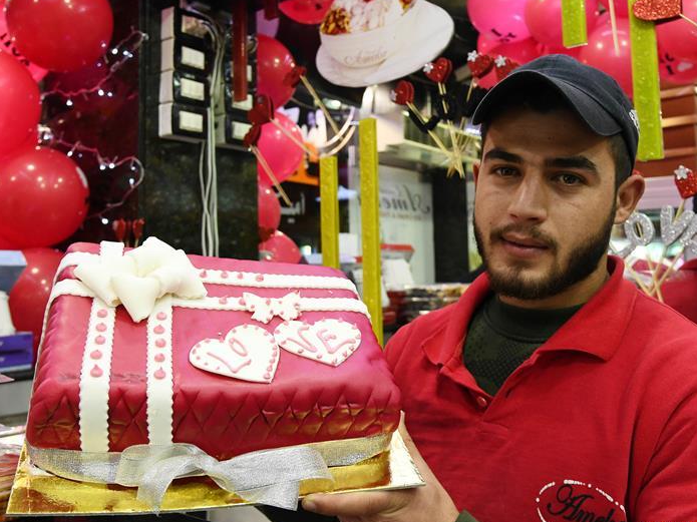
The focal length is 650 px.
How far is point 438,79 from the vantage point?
8.39ft

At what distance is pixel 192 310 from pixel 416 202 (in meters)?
2.58

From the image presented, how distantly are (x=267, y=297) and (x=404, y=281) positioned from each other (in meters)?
2.35

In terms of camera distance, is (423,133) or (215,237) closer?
(423,133)

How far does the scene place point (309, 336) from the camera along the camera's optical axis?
109 cm

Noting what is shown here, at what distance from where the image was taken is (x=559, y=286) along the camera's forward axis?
1.20 m

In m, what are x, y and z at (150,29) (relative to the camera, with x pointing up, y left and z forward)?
(1.16, 0.99, 3.27)

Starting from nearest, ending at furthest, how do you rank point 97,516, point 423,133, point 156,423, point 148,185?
point 156,423 < point 97,516 < point 423,133 < point 148,185

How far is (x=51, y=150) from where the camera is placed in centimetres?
320

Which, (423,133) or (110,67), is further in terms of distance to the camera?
(110,67)

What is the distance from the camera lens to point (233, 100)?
3314 millimetres

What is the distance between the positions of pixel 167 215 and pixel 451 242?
1.65 m

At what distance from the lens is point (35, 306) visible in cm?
298

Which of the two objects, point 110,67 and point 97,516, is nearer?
point 97,516

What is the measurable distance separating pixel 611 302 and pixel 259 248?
8.55 ft

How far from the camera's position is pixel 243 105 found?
3.37 metres

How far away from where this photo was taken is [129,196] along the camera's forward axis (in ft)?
10.8

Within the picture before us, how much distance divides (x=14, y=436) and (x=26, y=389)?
4.86 ft

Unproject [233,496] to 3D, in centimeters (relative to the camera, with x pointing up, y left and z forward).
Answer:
(-32, 16, 88)

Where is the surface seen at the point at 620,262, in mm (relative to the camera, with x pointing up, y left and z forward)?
(-2, -555, 1334)

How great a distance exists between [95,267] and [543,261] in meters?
0.77

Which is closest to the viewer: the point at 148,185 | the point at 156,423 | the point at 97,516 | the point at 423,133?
the point at 156,423

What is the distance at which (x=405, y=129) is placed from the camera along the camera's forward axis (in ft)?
9.22
